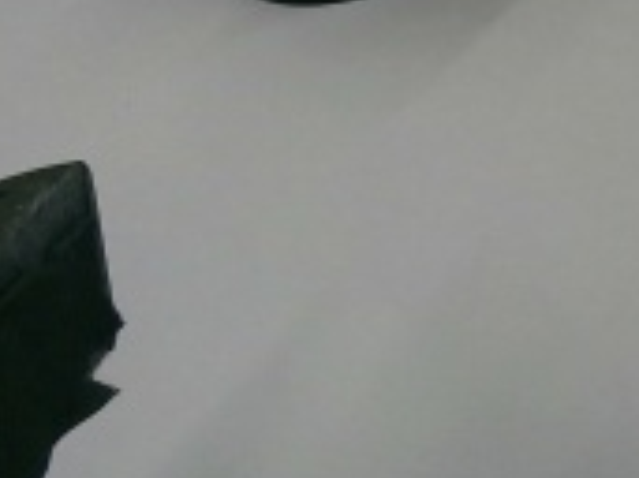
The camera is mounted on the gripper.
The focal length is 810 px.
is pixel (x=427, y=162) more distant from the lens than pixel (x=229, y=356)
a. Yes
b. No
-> a. Yes
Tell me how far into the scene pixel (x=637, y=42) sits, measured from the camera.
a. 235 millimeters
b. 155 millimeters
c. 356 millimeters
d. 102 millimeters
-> a. 235 millimeters
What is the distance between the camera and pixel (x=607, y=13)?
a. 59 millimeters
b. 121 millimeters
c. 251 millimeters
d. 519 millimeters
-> c. 251 millimeters
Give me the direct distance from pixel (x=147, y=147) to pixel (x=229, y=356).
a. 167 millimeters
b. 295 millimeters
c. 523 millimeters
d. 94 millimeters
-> d. 94 millimeters
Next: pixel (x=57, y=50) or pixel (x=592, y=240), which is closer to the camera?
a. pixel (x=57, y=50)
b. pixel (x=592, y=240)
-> b. pixel (x=592, y=240)
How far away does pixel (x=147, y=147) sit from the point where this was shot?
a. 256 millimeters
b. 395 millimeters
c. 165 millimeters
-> a. 256 millimeters
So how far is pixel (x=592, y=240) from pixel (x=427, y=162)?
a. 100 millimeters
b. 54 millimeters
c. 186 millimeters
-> b. 54 millimeters
